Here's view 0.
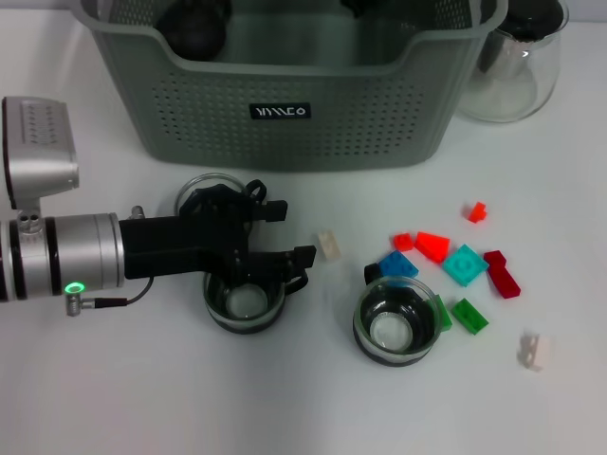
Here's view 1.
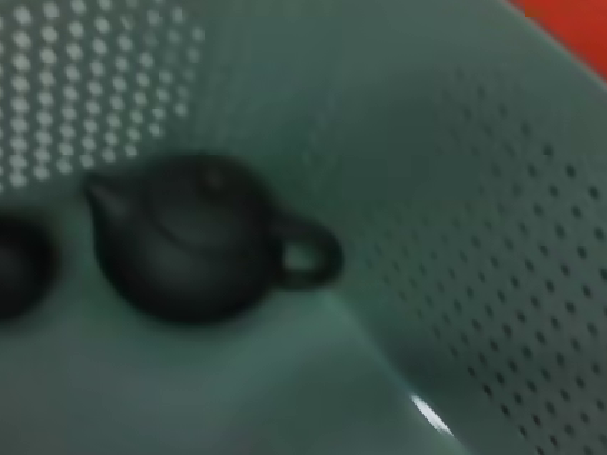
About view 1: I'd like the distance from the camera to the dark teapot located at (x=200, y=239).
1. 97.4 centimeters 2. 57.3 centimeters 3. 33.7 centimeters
3.
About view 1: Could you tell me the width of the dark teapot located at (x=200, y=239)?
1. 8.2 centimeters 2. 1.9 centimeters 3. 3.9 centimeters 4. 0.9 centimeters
1.
